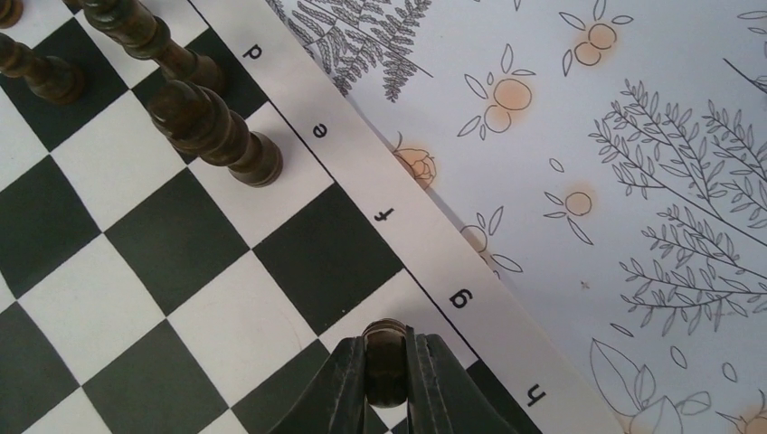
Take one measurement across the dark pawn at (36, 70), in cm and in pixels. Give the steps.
Actual size ≈ 1.2 cm
Endpoints: (29, 88), (43, 56)
Size in pixels = √((43 - 29)² + (88 - 56)²) = 35 px
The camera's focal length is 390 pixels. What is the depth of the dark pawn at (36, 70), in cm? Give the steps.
Depth = focal length × actual size / size in pixels = 390 × 1.2 / 35 = 13.4 cm
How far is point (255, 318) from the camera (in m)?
0.129
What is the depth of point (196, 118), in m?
0.085
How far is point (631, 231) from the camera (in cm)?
12.6
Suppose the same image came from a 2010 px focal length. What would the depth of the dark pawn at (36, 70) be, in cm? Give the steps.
Depth = focal length × actual size / size in pixels = 2010 × 1.2 / 35 = 68.9 cm
